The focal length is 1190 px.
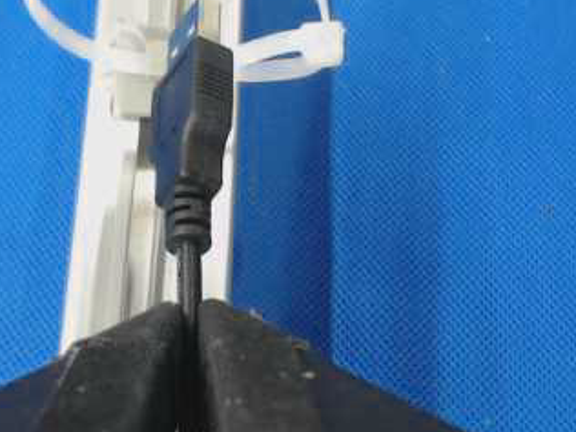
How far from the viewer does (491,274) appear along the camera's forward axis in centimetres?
25.0

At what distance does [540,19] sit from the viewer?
0.937 ft

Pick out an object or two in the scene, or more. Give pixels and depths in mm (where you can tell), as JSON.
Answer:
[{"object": "wire", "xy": [195, 254]}, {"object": "plug", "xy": [199, 99], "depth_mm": 169}]

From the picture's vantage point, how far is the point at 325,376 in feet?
0.371

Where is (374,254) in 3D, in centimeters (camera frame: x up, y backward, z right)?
(-0.8, -25.0, 1.8)

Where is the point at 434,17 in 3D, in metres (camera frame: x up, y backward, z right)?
(0.046, -0.283, 0.034)

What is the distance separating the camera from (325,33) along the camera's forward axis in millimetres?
220

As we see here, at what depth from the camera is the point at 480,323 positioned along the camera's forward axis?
24.4 cm

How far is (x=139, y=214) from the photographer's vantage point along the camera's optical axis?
8.56 inches

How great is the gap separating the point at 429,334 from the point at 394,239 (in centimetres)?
2.2

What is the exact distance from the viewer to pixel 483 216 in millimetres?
257

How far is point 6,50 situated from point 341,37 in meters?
0.087

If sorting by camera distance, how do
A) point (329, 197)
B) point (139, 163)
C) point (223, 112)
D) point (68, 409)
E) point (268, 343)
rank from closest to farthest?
point (68, 409)
point (268, 343)
point (223, 112)
point (139, 163)
point (329, 197)

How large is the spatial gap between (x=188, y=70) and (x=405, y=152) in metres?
0.100

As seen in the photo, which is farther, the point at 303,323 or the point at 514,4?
the point at 514,4

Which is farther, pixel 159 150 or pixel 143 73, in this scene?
pixel 143 73

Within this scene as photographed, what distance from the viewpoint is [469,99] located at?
27.2 cm
